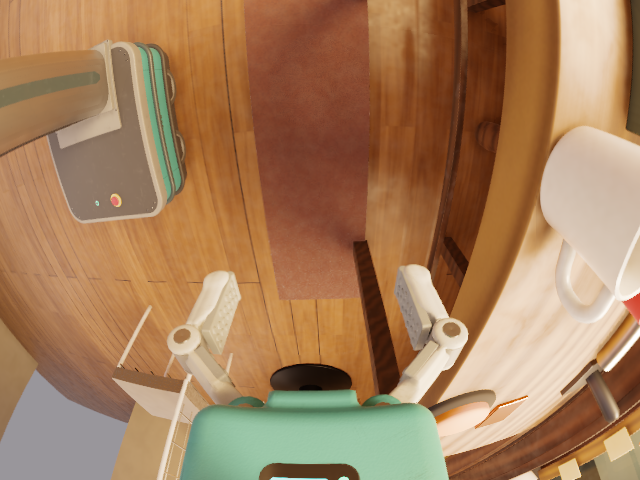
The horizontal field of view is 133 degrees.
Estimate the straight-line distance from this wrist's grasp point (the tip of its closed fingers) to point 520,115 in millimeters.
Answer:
151

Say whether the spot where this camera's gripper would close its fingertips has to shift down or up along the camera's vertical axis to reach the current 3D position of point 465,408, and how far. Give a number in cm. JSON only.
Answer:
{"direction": "down", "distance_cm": 17.0}

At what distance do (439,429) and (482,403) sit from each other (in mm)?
59

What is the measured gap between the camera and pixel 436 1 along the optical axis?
62.6 centimetres

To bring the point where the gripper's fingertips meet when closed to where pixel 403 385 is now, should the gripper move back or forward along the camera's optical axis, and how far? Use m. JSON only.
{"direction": "back", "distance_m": 0.048}

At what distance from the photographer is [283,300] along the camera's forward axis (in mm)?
1335

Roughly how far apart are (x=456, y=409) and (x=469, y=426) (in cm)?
6.6

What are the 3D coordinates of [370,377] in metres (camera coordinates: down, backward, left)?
(0.980, -1.775, -0.360)

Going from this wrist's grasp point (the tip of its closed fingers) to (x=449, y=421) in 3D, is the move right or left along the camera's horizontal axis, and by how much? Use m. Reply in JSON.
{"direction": "right", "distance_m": 0.147}

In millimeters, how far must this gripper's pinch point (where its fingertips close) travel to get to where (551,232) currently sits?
150

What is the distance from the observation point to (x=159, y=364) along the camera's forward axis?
1.768m

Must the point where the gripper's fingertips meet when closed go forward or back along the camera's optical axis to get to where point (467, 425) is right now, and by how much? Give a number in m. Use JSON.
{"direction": "forward", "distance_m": 0.138}

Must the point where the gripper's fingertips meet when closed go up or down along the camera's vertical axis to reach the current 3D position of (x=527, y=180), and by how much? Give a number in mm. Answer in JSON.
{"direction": "up", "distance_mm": 53}

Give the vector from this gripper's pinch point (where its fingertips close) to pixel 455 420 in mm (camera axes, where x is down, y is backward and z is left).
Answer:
(184, -118, -154)

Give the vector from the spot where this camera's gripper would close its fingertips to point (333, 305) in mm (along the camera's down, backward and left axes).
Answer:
(310, -1237, -69)

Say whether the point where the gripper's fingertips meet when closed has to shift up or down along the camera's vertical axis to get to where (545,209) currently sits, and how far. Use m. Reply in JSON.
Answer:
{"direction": "up", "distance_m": 0.035}

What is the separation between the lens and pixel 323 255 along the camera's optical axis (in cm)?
117.5

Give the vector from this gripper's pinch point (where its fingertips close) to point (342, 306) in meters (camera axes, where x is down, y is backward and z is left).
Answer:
(0.317, -1.241, -0.115)

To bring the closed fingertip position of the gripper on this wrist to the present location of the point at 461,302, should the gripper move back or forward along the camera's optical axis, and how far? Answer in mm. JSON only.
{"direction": "forward", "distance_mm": 98}

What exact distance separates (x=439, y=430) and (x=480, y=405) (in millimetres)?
58
